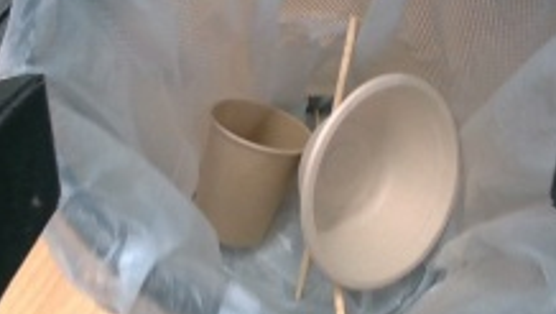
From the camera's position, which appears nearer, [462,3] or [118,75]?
[118,75]

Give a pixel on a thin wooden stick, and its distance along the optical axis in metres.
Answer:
[348, 57], 0.361 metres

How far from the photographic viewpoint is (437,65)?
0.345 metres

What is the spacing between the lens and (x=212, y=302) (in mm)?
137

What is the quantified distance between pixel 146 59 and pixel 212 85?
7.9 centimetres

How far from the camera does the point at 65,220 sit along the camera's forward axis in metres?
0.146

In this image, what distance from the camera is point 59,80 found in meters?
0.171

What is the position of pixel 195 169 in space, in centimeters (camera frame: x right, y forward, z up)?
(-5.1, 34.2, -0.7)

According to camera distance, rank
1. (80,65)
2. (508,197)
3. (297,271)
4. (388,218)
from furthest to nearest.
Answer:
(297,271) → (388,218) → (508,197) → (80,65)

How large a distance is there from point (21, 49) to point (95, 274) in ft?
0.237

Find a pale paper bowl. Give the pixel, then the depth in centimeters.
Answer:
(381, 179), 35.4 centimeters

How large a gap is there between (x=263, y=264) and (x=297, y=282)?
1.03 inches

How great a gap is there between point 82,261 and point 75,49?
0.076m

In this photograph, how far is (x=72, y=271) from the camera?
0.491 ft

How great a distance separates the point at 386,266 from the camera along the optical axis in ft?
1.163

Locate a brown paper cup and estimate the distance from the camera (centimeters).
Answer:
(248, 169), 34.5 centimeters

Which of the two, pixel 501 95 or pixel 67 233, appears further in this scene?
pixel 501 95

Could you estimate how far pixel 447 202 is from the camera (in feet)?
1.133

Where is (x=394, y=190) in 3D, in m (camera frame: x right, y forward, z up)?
(0.073, 0.355, -0.020)

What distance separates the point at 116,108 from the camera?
0.669ft
